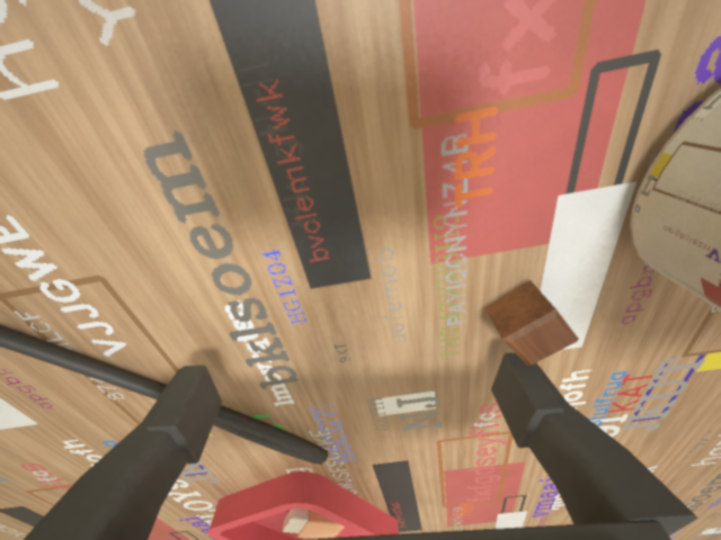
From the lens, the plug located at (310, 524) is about 18.5 cm away.
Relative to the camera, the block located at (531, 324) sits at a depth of 8.9 cm.
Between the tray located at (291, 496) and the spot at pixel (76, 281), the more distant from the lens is the tray located at (291, 496).
